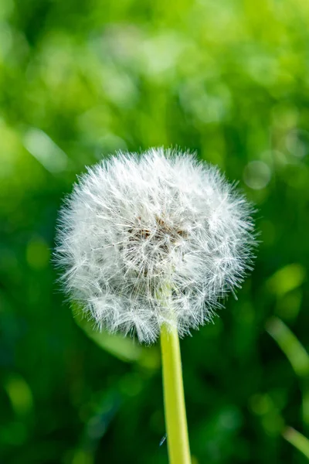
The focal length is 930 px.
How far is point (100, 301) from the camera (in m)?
0.22
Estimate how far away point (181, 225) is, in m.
0.22
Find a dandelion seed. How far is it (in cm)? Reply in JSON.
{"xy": [153, 243], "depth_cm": 21.3}
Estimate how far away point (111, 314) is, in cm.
21.8
